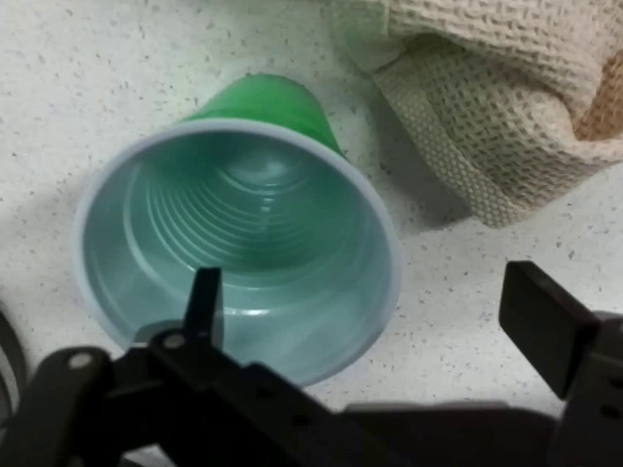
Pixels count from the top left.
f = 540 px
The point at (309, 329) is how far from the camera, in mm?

Close to 193 millimetres.

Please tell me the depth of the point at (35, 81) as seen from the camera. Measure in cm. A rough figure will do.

Approximately 24 centimetres.

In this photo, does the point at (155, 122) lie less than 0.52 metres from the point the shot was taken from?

Yes

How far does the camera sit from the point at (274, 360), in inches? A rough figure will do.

Approximately 7 inches.

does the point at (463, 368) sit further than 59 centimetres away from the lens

No

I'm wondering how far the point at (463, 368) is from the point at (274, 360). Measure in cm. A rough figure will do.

My estimate is 17 centimetres.

